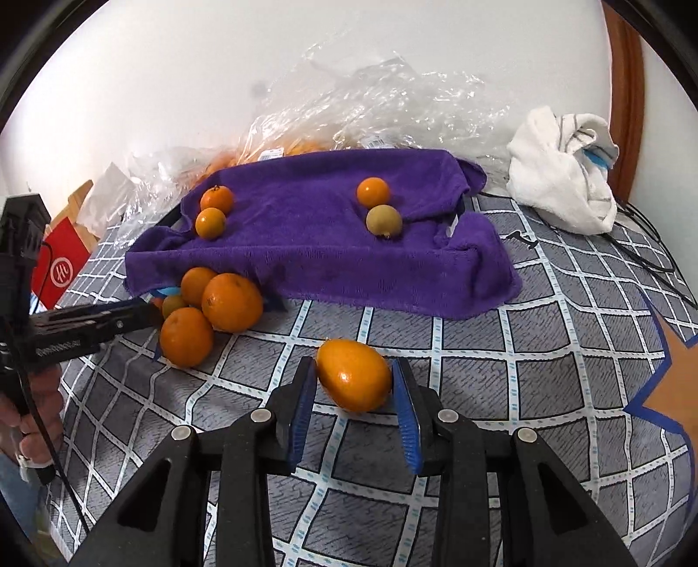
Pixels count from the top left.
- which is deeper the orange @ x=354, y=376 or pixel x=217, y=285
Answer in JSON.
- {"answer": "pixel x=217, y=285"}
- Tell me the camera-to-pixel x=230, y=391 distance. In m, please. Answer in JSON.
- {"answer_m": 0.137}
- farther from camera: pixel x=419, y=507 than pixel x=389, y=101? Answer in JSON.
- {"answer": false}
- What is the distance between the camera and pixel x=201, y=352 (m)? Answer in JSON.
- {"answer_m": 0.147}
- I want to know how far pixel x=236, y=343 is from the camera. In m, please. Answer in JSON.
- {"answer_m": 0.163}
